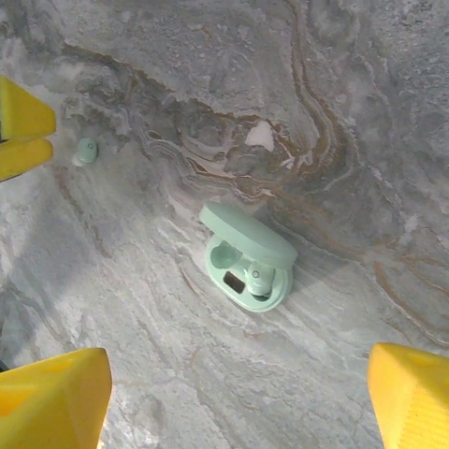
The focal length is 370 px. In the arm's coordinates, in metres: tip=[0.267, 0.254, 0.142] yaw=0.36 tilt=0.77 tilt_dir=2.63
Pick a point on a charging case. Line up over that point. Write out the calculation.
Charging case: at (240, 240)
Spot straight below the gripper: (360, 311)
Gap right in the image ≈ -0.043 m
Gap up in the image ≈ 0.037 m
Image right, in the arm's axes = (cos(yaw), sin(yaw)) = (cos(0.36), sin(0.36)) = (0.936, 0.352)
Image up, in the arm's axes = (-sin(yaw), cos(yaw)) = (-0.352, 0.936)
Move = gap right × image right + gap up × image up = -0.043 × (0.936, 0.352) + 0.037 × (-0.352, 0.936) = (-0.053, 0.019) m
New position = tip + move = (0.267, 0.254) + (-0.053, 0.019) = (0.214, 0.273) m
Length of the move = √((-0.053)² + 0.019²) = 0.056 m
Lined up before the move (within 0.02 m)? 0.056 ≥ 0.02, so no
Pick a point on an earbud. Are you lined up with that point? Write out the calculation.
Earbud: at (259, 276)
Spot straight below the gripper: (360, 311)
Gap right in the image ≈ -0.049 m
Gap up in the image ≈ 0.020 m
Image right, in the arm's axes = (cos(yaw), sin(yaw)) = (cos(0.36), sin(0.36)) = (0.936, 0.352)
Image up, in the arm's axes = (-sin(yaw), cos(yaw)) = (-0.352, 0.936)
Move = gap right × image right + gap up × image up = -0.049 × (0.936, 0.352) + 0.020 × (-0.352, 0.936) = (-0.053, 0.001) m
New position = tip + move = (0.267, 0.254) + (-0.053, 0.001) = (0.214, 0.255) m
Length of the move = √((-0.053)² + 0.001²) = 0.053 m
Lined up (within 0.02 m)? 0.053 ≥ 0.02, so no
